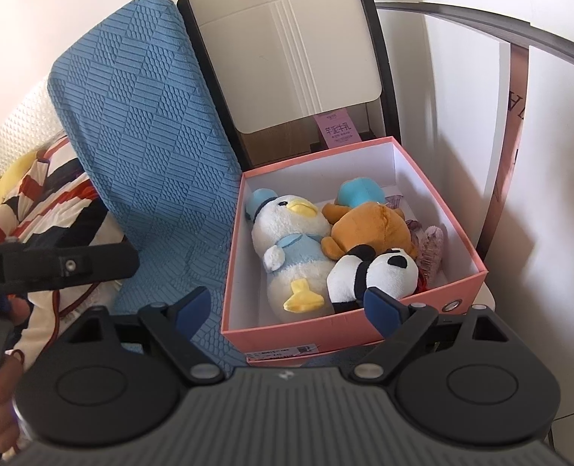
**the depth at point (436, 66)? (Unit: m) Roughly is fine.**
0.40

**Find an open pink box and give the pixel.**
(309, 329)

